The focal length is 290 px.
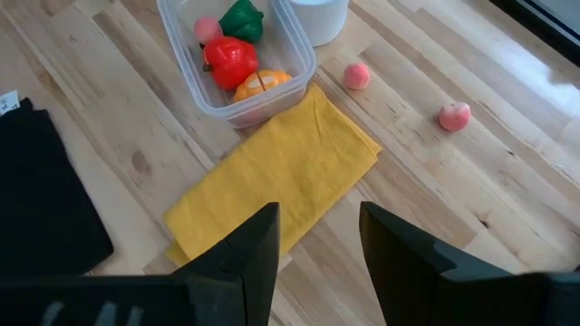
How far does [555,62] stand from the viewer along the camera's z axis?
360mm

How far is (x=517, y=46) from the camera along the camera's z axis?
367 mm

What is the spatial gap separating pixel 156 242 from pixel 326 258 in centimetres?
18.9

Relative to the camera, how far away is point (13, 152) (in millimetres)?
344

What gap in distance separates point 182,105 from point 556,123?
44.9 centimetres

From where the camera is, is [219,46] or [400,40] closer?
[219,46]

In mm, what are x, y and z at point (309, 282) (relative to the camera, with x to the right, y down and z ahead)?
(14, 127, 312)

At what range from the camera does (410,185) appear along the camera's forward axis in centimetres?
33.2

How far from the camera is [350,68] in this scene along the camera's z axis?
34.7 cm

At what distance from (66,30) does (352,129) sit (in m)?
0.410

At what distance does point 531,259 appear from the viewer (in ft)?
1.013

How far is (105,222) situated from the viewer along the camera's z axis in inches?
13.07

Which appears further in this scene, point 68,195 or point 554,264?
point 68,195

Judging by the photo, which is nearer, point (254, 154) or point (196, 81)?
point (196, 81)

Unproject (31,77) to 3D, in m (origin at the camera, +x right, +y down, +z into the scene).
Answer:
(-0.348, -0.113, 0.382)

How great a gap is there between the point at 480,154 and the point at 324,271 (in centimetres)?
22.3

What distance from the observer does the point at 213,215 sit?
31.8cm
